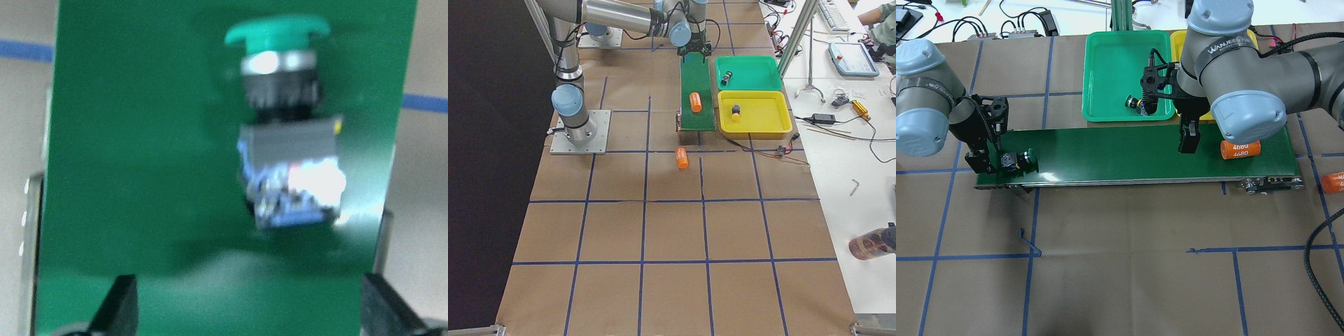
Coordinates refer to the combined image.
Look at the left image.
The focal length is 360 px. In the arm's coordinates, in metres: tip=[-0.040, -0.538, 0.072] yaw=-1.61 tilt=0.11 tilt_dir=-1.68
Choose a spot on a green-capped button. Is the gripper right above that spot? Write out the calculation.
Green-capped button: pixel (287, 153)
Spot straight below the gripper: (248, 276)
Error right in the picture ~ 0.011 m
Error up in the picture ~ 0.057 m
Picture right, in the arm's axes = (cos(yaw), sin(yaw)) = (cos(-1.61), sin(-1.61)) = (-0.039, -0.999)
Picture up, in the arm's axes = (-sin(yaw), cos(yaw)) = (0.999, -0.039)
Move = error right * picture right + error up * picture up = 0.011 * (-0.039, -0.999) + 0.057 * (0.999, -0.039) = (0.057, -0.013) m
New position = tip + move = (-0.040, -0.538) + (0.057, -0.013) = (0.017, -0.551) m
Length of the move = sqrt(0.057**2 + (-0.013)**2) = 0.058 m
Lined up (within 0.02 m)? 0.058 >= 0.02, so no
